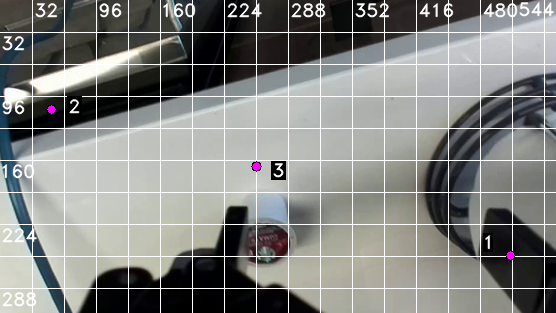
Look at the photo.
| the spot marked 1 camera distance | 14 cm. |
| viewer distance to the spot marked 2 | 36 cm. |
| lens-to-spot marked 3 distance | 33 cm. |
